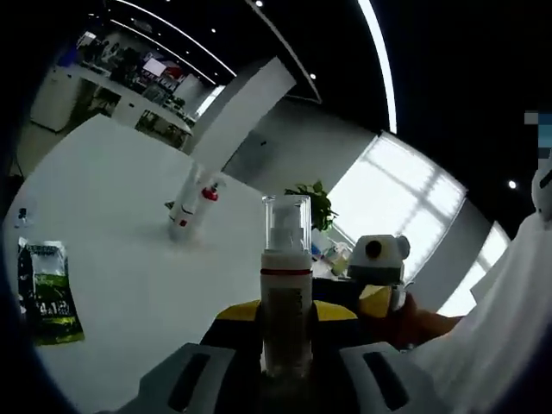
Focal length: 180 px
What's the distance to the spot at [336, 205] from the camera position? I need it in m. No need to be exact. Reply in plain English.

The distance between the lens and the spot at [336, 205] is 2.6m.

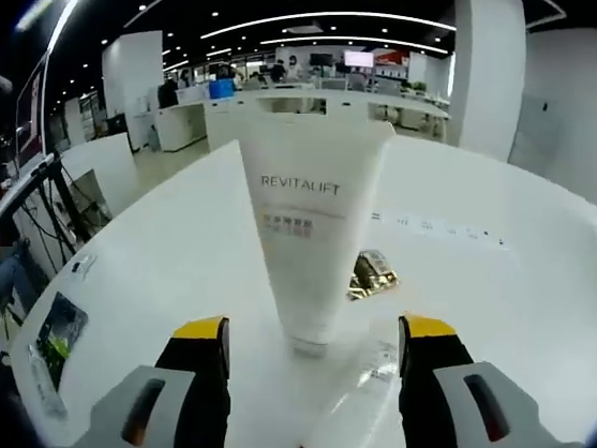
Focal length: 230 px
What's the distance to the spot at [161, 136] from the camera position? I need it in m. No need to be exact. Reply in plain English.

The distance between the lens and the spot at [161, 136] is 3.0m.

